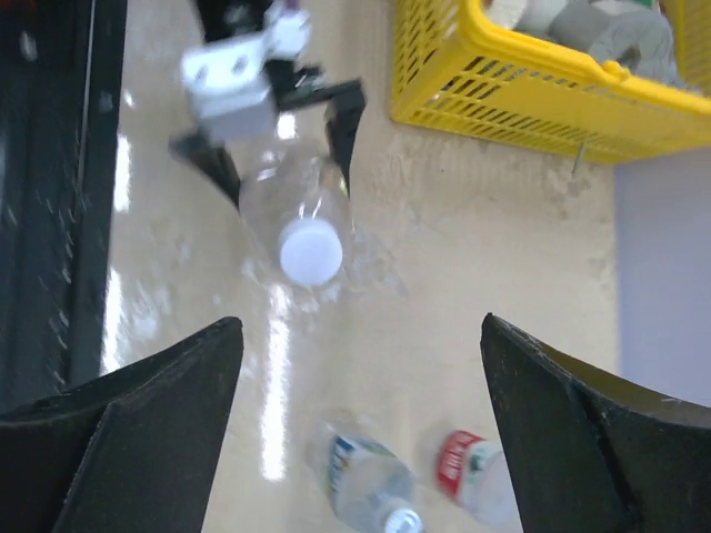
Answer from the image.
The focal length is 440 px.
The white cap at x=309, y=243 is positioned to the gripper's left.
Straight-line range from the fingertips to the bottle at x=369, y=485: 280 mm.
The forward offset of the white cap at x=309, y=243 from the gripper's fingertips along the approach axis is 104 mm.
